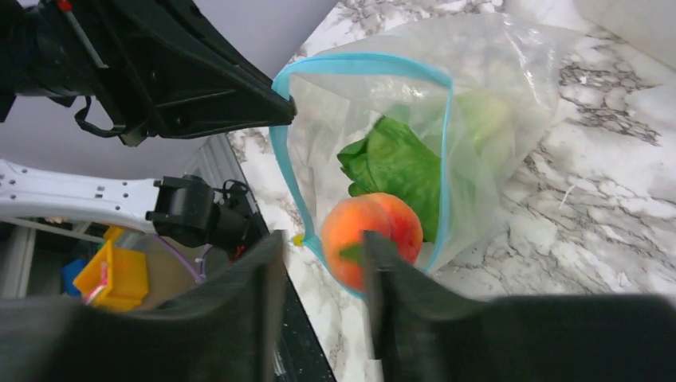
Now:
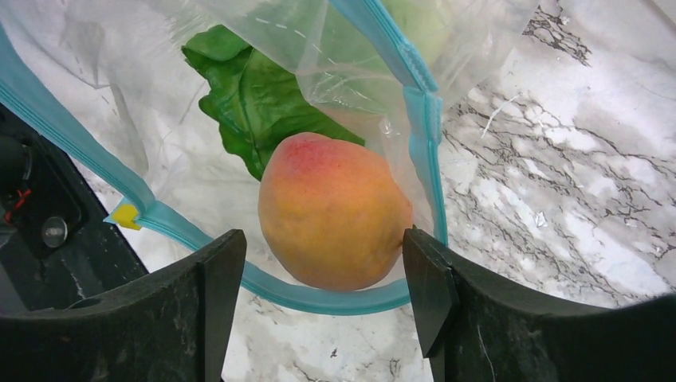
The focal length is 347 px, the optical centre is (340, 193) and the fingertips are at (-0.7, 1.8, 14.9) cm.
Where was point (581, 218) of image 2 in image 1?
[668, 280]
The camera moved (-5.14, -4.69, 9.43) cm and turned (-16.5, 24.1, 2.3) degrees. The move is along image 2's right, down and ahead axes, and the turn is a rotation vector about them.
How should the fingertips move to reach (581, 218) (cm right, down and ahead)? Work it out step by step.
In image 1: (668, 280)
Lens distortion: small
Without the rotation = (668, 280) rotated by (16.5, -24.1, -2.3) degrees = (458, 162)
Shift in x = 458 - 581 = -123 px
Pixels from centre = 458 - 340 = 118 px
Depth = (focal length * move right - pixels from centre * move ahead) / shift = (347 * (-5.14) - 118 * 9.43) / (-123) = (-1783.58 - 1112.74) / (-123) = -2896.32 / (-123) = 23.5 cm
Right of the camera ~ 16.6 cm
Down from the camera ~ 1.7 cm
From the fingertips = (right, down, depth) - fingertips = (16.6, 1.7, 23.5) - (-0.7, 1.8, 14.9) = (17.3, -0.1, 8.6) cm
If I closed now, would that point be between the fingertips? no
